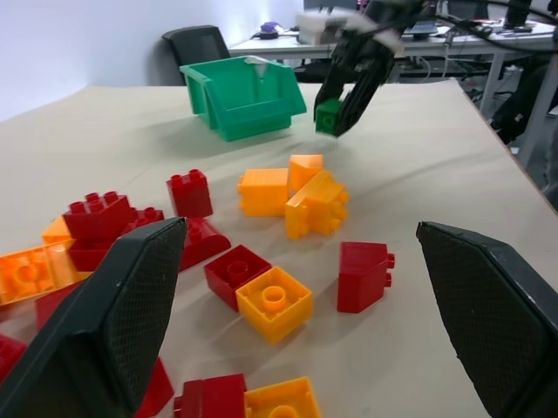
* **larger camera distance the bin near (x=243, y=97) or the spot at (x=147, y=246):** The bin near (x=243, y=97)
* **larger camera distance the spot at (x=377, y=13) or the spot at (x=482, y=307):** The spot at (x=377, y=13)
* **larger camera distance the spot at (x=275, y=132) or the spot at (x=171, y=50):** The spot at (x=171, y=50)
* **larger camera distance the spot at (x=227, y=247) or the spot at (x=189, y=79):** The spot at (x=189, y=79)
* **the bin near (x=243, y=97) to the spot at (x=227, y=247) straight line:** 0.37m
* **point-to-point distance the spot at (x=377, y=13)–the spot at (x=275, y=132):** 0.20m
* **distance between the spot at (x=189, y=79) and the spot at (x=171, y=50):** 0.64m
